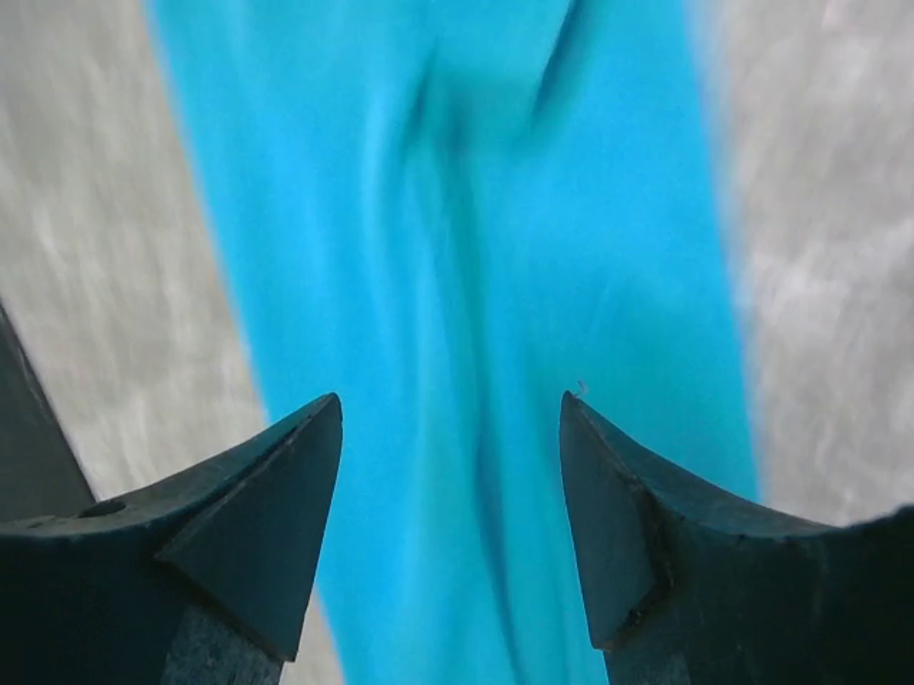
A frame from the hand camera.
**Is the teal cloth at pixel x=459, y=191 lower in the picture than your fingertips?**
no

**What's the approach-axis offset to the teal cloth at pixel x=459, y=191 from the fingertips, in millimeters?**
117

